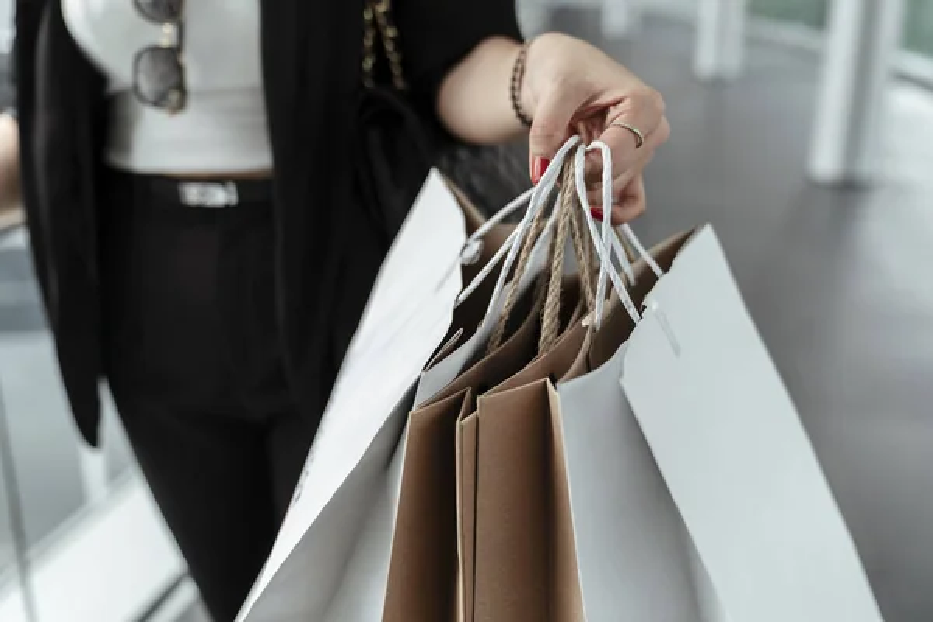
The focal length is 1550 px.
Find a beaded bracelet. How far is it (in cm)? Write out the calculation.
Location: (518, 84)
Edges: (520, 120), (526, 41)
Apparent size = sqrt((526 - 520)^2 + (120 - 41)^2) = 79 px
Real size ≈ 6.3 cm
Depth = focal length * real size / apparent size = 1550 * 6.3 / 79 = 123.6 cm
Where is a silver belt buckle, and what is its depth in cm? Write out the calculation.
Location: (209, 195)
Edges: (179, 193), (238, 196)
Apparent size = sqrt((238 - 179)^2 + (196 - 193)^2) = 59 px
Real size ≈ 5.5 cm
Depth = focal length * real size / apparent size = 1550 * 5.5 / 59 = 144.5 cm
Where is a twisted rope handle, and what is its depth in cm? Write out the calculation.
Location: (559, 260)
Edges: (552, 347), (573, 160)
Apparent size = sqrt((573 - 552)^2 + (347 - 160)^2) = 188 px
Real size ≈ 12.1 cm
Depth = focal length * real size / apparent size = 1550 * 12.1 / 188 = 99.8 cm
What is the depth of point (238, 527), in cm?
162.9
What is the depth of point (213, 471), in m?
1.59
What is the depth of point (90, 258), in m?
1.48
